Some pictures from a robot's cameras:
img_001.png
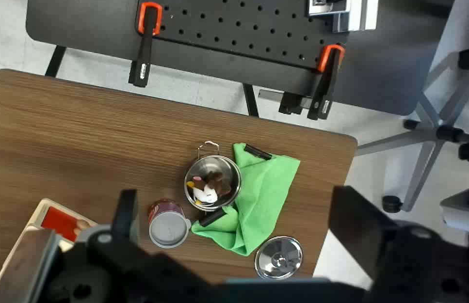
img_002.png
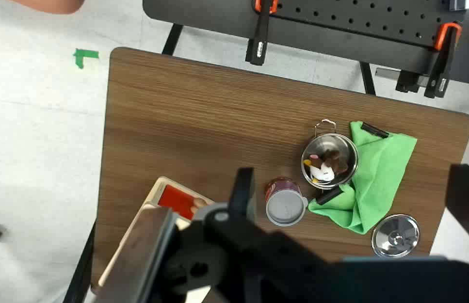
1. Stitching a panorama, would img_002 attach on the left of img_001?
yes
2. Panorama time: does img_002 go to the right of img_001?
no
